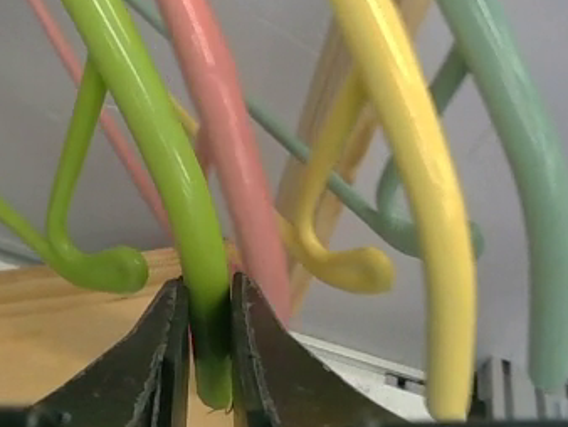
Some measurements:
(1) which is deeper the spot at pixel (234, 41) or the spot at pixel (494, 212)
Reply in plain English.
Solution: Looking at the spot at pixel (234, 41) and the spot at pixel (494, 212), the one further back is the spot at pixel (494, 212).
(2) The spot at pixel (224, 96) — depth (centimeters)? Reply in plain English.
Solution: The spot at pixel (224, 96) lies at roughly 12.7 cm from the camera.
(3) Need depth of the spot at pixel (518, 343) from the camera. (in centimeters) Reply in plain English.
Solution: The spot at pixel (518, 343) lies at roughly 62.1 cm from the camera.
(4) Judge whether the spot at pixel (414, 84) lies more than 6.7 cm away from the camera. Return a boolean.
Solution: true
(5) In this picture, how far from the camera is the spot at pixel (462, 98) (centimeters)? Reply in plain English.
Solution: As far as I can tell, the spot at pixel (462, 98) is 45.9 cm from the camera.
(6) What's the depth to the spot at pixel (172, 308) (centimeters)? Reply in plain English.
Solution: In this image, the depth of the spot at pixel (172, 308) is roughly 11.9 cm.
